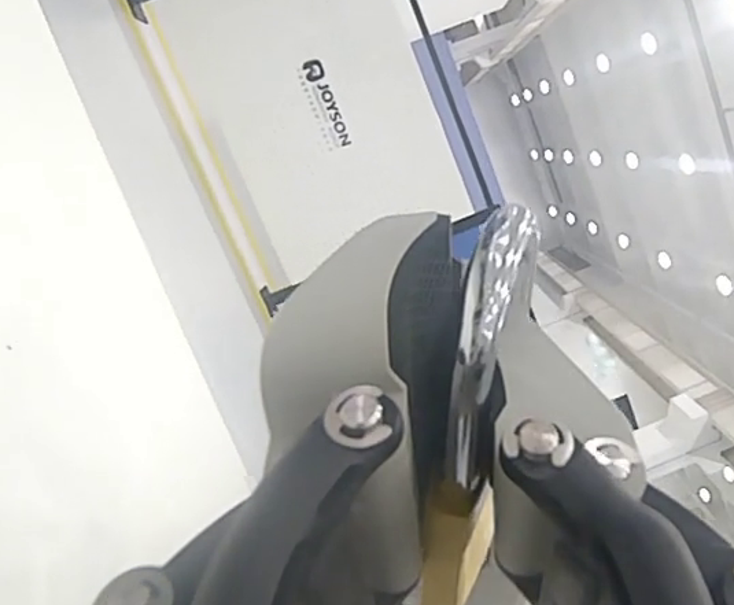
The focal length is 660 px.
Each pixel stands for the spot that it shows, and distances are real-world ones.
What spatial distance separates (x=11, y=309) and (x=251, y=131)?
2.762 metres

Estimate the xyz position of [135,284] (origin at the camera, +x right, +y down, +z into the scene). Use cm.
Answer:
(-19.2, -1.5, 58.3)

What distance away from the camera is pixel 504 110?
9775 millimetres

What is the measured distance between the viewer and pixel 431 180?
9.923 ft

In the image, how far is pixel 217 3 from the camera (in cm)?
289.7

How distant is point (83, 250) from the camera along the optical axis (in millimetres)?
518

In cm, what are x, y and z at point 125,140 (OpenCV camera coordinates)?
(-85.8, -58.2, 248.2)

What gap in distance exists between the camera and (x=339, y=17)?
9.349ft

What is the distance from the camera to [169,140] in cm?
291.3

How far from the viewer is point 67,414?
43.1 centimetres

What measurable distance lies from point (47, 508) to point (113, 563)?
0.205 ft

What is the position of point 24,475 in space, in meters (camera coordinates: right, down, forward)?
(-0.179, 0.091, 0.376)

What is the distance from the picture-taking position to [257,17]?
289.1 centimetres

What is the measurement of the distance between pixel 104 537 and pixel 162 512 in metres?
0.078

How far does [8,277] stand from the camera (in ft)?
1.387

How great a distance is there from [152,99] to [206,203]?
0.489m

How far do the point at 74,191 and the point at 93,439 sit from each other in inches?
7.78
